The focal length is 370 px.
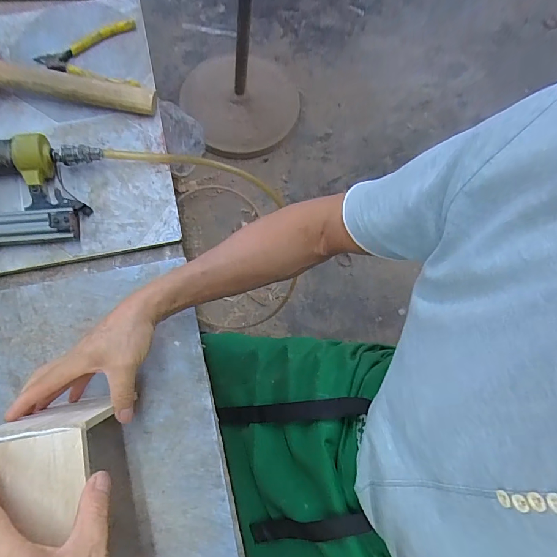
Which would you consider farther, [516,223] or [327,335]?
[327,335]

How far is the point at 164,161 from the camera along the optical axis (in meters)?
0.492

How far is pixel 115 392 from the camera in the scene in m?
0.314

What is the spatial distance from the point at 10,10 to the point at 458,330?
0.721 m

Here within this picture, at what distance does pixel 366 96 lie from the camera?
1.414 meters

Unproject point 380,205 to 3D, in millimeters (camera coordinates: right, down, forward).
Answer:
(81, -57, 333)

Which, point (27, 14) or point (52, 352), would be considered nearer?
point (52, 352)

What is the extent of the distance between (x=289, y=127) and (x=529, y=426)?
4.336 feet

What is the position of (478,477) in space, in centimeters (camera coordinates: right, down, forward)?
(11.7, 12.0, 22.6)

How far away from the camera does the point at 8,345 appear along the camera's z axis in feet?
1.313

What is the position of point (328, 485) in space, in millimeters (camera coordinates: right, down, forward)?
(57, 245, 421)

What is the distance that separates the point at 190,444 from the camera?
1.276ft

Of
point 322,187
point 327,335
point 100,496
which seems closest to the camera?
point 100,496

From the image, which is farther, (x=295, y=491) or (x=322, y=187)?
(x=322, y=187)

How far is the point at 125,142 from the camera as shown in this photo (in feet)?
1.643

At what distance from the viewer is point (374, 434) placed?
346mm

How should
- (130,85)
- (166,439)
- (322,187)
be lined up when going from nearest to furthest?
(166,439)
(130,85)
(322,187)

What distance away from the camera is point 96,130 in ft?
1.653

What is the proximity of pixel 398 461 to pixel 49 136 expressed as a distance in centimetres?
57.1

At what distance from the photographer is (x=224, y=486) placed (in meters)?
0.382

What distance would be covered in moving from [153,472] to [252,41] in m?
1.590

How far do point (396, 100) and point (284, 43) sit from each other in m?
0.442

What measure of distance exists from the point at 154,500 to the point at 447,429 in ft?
0.998
